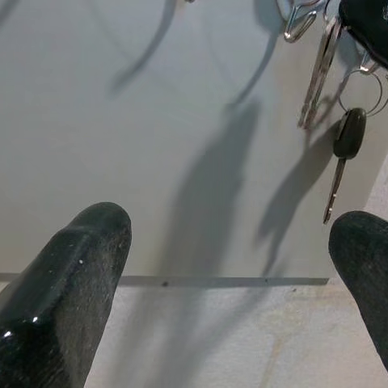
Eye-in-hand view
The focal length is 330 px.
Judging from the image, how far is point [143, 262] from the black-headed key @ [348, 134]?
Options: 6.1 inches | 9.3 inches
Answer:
6.1 inches
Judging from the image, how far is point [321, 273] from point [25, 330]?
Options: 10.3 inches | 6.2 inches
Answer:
10.3 inches
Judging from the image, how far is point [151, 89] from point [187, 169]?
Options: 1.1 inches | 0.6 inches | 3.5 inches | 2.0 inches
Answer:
2.0 inches
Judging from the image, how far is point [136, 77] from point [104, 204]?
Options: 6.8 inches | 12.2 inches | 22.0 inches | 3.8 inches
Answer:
3.8 inches
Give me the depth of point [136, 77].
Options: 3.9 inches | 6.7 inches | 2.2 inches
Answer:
6.7 inches
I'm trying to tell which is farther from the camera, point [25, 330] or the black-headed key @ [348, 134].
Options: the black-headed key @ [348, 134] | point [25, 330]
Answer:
the black-headed key @ [348, 134]
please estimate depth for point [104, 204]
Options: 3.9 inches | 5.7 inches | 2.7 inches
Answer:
3.9 inches
